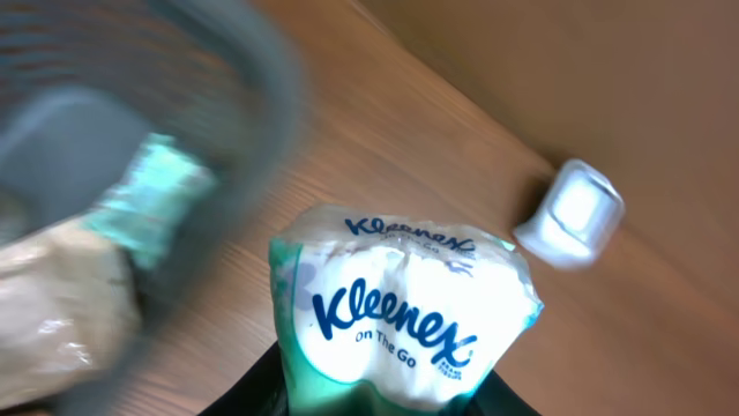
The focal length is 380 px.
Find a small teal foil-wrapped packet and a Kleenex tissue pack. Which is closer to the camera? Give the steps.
Small teal foil-wrapped packet: pixel (136, 214), depth ≈ 36.9 cm
Kleenex tissue pack: pixel (404, 295), depth ≈ 6.1 cm
Compare the depths: 6.1 < 36.9
Closer: Kleenex tissue pack
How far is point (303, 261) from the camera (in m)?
0.06
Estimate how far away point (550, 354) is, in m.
0.56
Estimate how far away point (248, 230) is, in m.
0.46
